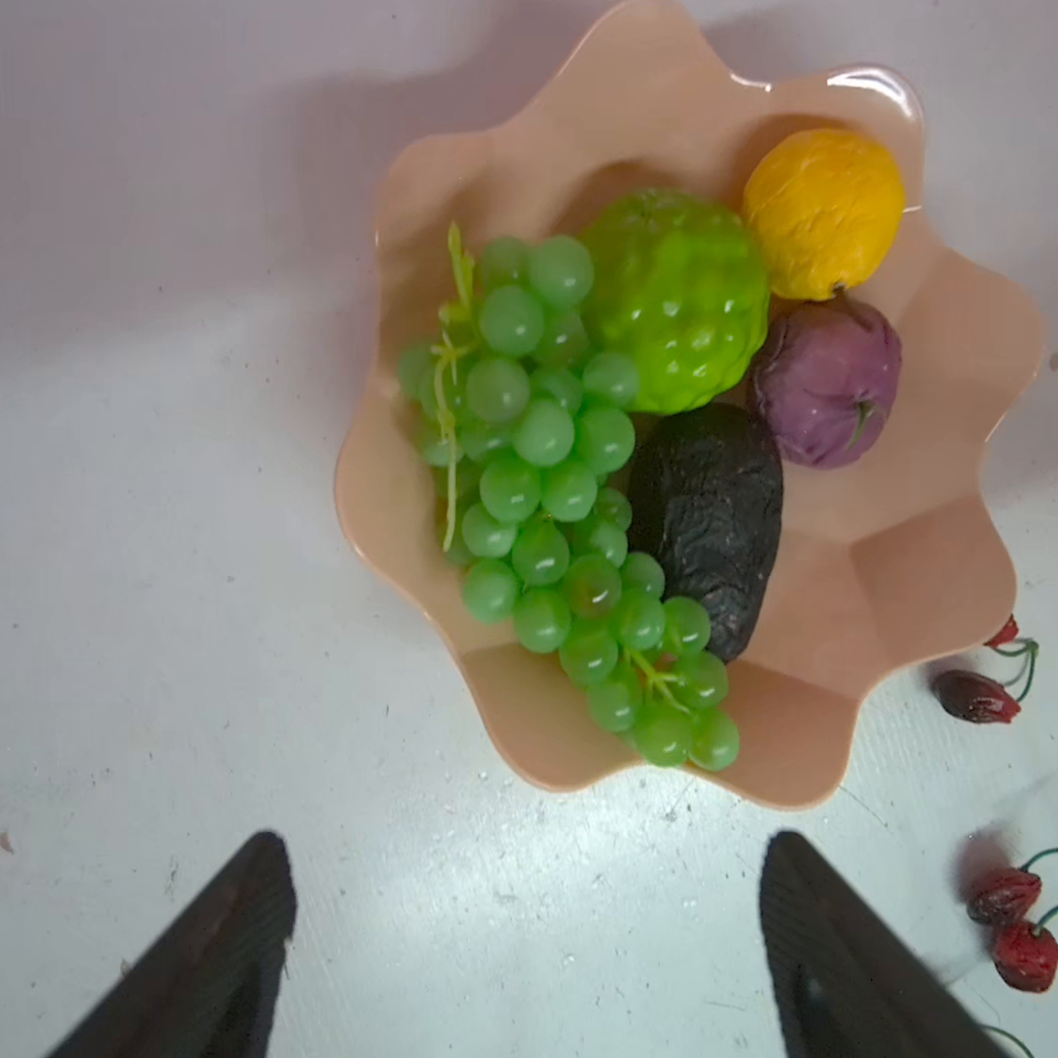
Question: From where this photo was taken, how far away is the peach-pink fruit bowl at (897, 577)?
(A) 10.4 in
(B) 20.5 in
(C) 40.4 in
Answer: A

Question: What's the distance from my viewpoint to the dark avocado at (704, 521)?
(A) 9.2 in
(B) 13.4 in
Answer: A

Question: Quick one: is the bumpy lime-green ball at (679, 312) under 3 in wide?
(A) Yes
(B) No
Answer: A

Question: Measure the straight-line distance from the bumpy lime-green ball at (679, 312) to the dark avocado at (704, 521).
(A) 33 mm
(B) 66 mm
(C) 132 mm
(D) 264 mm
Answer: B

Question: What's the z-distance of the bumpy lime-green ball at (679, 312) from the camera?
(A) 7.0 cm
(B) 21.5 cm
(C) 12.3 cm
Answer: B

